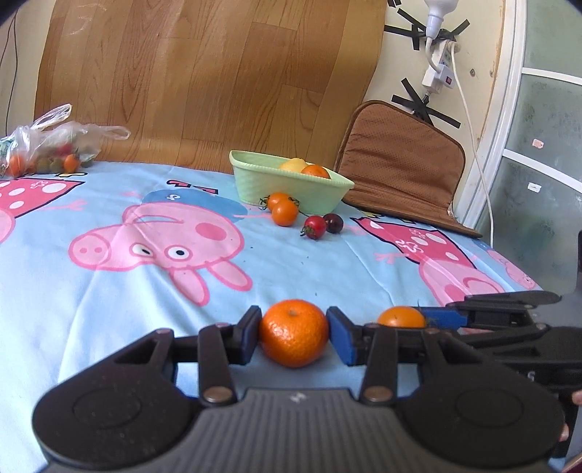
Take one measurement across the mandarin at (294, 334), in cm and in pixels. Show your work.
Actual size ≈ 3.7 cm
Edges: (294, 299), (294, 368)
Size in pixels = 368 - 299 = 69 px
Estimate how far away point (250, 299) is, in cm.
18.2
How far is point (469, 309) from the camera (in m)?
0.165
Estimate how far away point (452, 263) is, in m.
0.337
